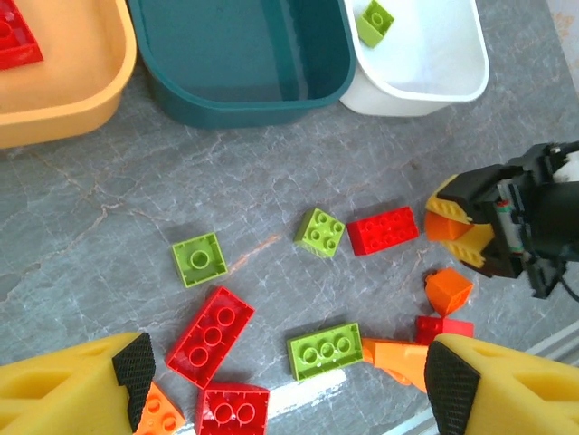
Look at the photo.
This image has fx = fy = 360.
[request] Does aligning the hand with the green square at (x=197, y=258) involve moving right? (yes/no)
[reply] no
[request] Which way is the green lego at (x=374, y=22) from the fingertips, left or right, and how far? (in millimeters)
[reply] For the green lego at (x=374, y=22): 87 millimeters right.
[request] Which way must you shift to be aligned with the red brick at (x=383, y=229): left or right?
[reply] Right!
[request] pointing at the red lego at (x=18, y=36): required horizontal and vertical move
(in millimeters)
[reply] 181 millimeters left and 78 millimeters up, roughly.
[request] Is the gripper going to be short of the green square at (x=197, y=258) even after moving 300 millimeters in the direction it points? (yes/no)
[reply] no
[request] If the gripper moves 440 millimeters in the direction it points, is it still short of the red brick at (x=383, y=229), or not? (yes/no)
[reply] no
